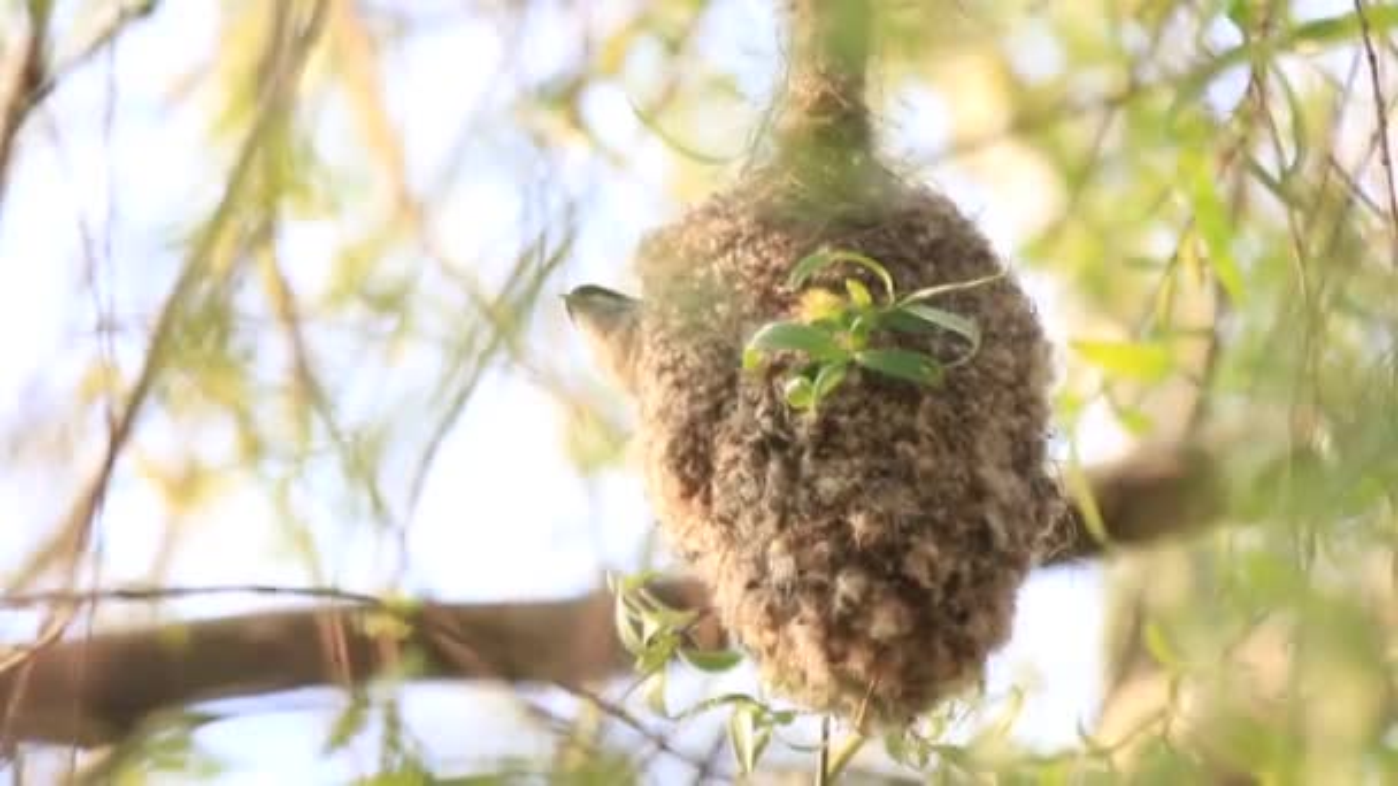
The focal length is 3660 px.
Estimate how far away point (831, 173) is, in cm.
102.2
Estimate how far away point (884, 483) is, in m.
0.96
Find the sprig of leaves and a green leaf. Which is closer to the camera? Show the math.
Sprig of leaves: pixel (856, 329), depth ≈ 96.3 cm
Green leaf: pixel (1212, 226), depth ≈ 114.6 cm
Depths: 96.3 < 114.6
Closer to the camera: sprig of leaves
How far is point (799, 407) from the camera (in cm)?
96.9
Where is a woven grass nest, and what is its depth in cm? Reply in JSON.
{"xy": [856, 474], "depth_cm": 96.3}
